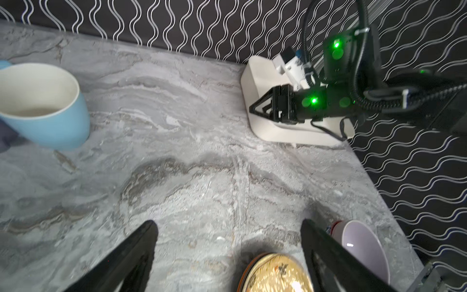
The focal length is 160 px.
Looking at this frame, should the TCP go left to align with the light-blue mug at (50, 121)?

yes

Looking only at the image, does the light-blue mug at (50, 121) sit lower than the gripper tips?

No.

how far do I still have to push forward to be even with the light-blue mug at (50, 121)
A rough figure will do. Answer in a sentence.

Moving straight along its axis, the tool tip reaches the level of the light-blue mug at (50, 121) after 5 in.

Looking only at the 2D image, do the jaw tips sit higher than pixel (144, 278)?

Yes.

